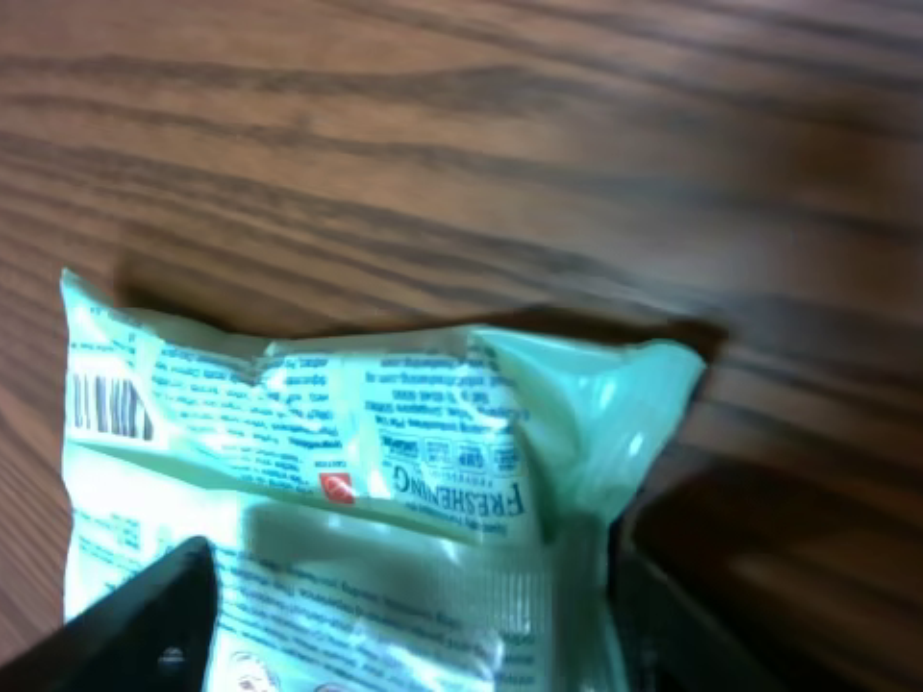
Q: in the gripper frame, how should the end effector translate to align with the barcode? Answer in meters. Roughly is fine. left: 0.06, then up: 0.01
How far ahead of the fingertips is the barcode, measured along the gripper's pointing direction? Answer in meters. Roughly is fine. 0.04
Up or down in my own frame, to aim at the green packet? up
